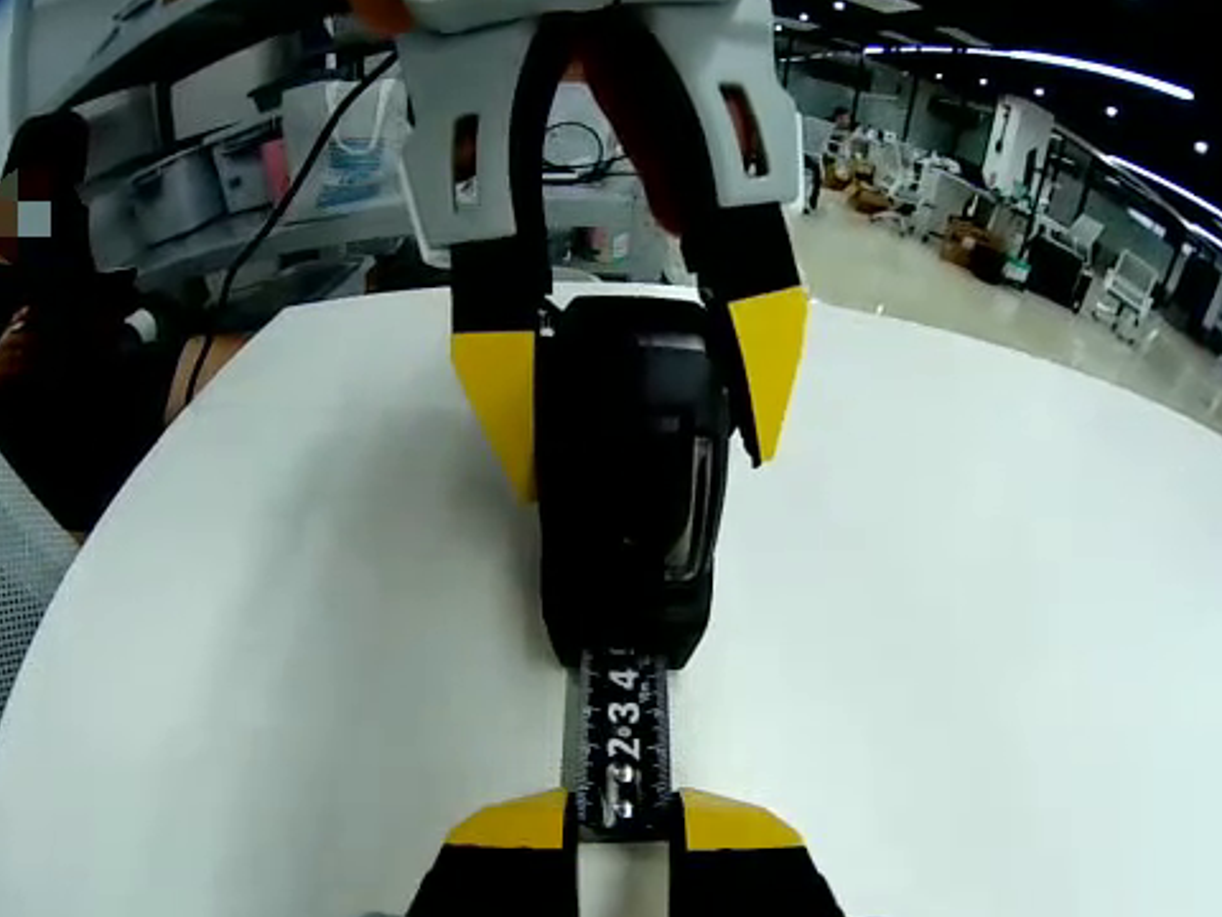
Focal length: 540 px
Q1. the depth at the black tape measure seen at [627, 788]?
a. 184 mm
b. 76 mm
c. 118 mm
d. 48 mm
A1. c. 118 mm

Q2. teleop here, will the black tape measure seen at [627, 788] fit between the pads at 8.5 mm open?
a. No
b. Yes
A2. a. No

